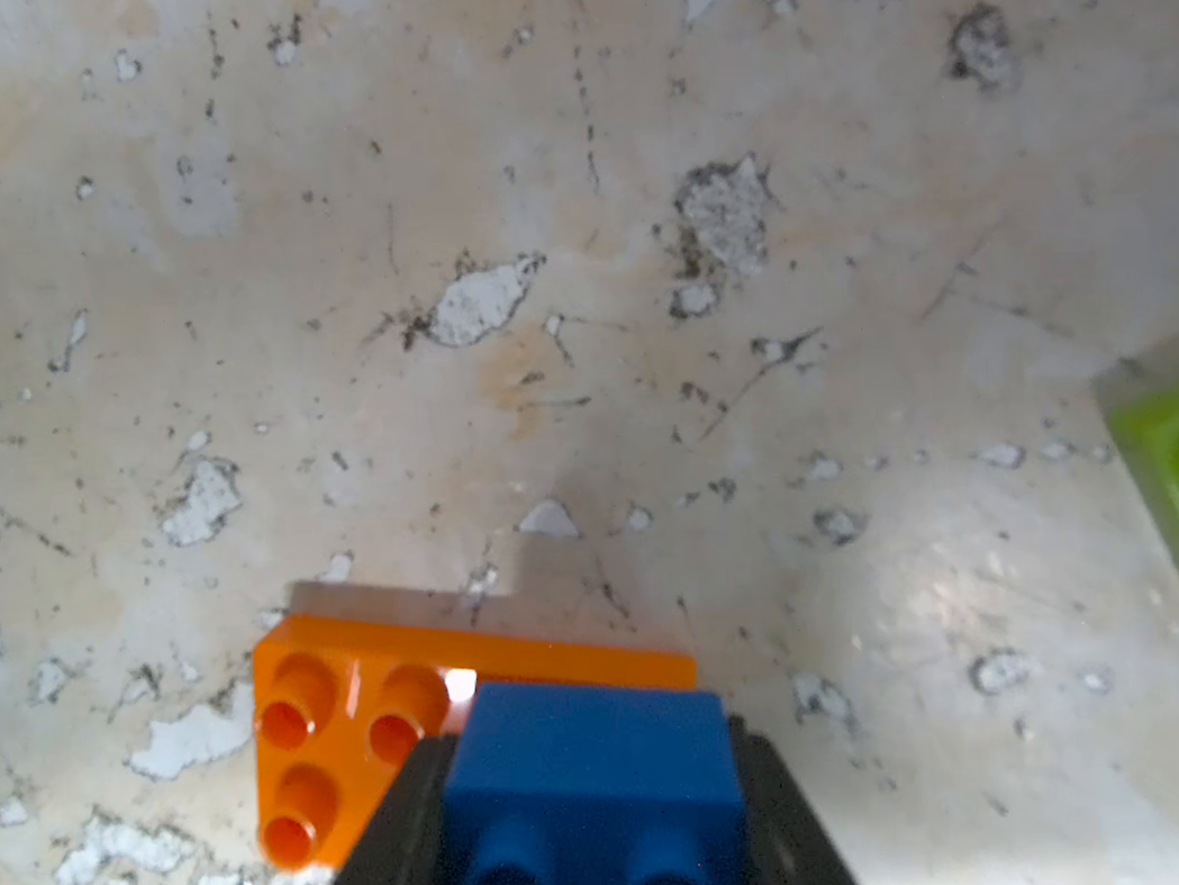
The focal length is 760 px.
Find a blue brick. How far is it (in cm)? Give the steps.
Position in the image: (591, 783)
Opposite edges: (445, 861), (742, 861)
Size in pixels = 742 − 445 = 297 px
True size ≈ 2.9 cm
Depth = focal length × true size ÷ size in pixels = 760 × 2.9 ÷ 297 = 7.4 cm
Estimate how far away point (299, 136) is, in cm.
10.8
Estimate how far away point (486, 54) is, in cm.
10.3
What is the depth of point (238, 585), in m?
0.118
